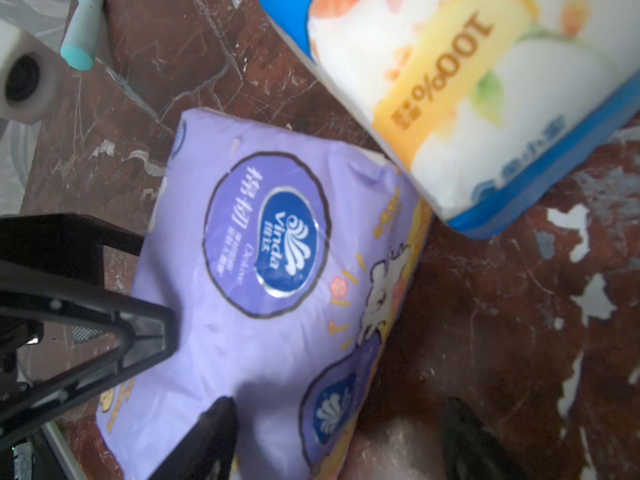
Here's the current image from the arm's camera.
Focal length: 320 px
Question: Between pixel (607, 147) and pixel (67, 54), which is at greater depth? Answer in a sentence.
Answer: The more distant is pixel (67, 54).

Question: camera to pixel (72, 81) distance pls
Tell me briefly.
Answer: Estimated at 388 millimeters.

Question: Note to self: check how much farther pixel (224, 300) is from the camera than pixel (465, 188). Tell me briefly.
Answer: Looks like 39 millimeters.

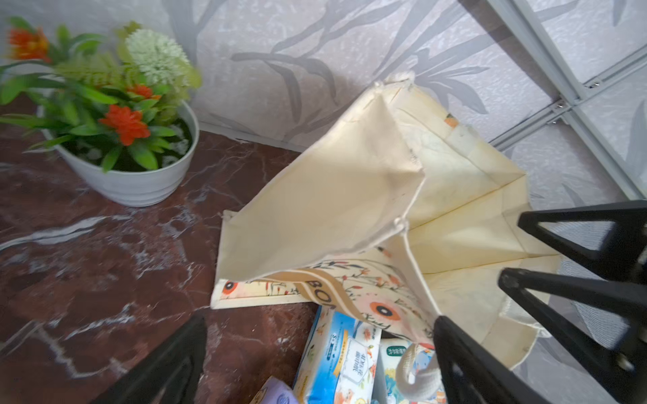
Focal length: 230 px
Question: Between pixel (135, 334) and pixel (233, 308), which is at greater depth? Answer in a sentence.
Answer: The more distant is pixel (233, 308).

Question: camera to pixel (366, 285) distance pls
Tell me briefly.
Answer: Estimated at 213 millimeters.

